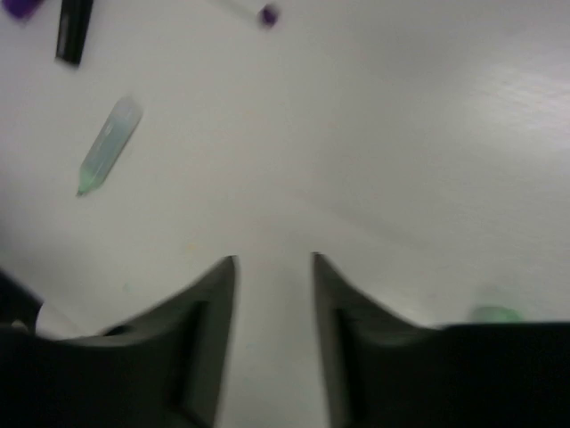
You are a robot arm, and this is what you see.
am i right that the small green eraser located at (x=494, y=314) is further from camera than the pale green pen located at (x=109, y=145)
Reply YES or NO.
NO

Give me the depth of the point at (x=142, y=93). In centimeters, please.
28.7

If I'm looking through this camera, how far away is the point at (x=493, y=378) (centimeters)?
3.0

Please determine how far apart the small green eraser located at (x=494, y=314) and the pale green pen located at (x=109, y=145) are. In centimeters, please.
31.8

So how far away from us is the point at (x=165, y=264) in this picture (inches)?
11.7

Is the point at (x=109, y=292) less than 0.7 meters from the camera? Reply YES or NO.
YES

